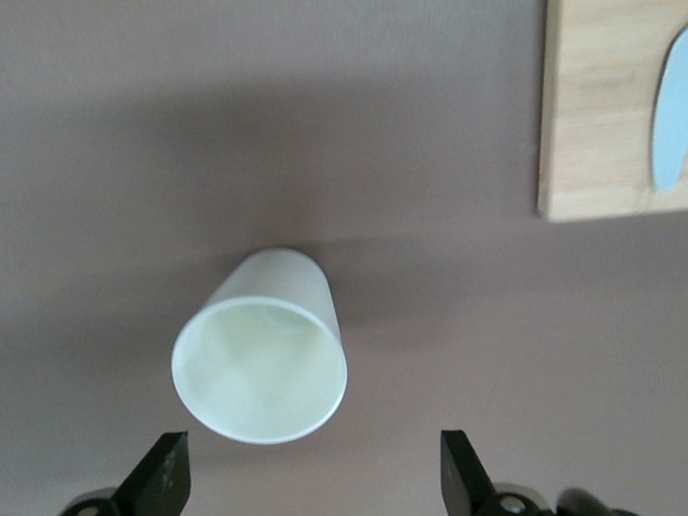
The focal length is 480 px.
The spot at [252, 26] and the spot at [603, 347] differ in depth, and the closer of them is the spot at [252, 26].
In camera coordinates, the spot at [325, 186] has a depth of 25.4 cm.
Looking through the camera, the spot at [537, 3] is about 22.1 cm away.
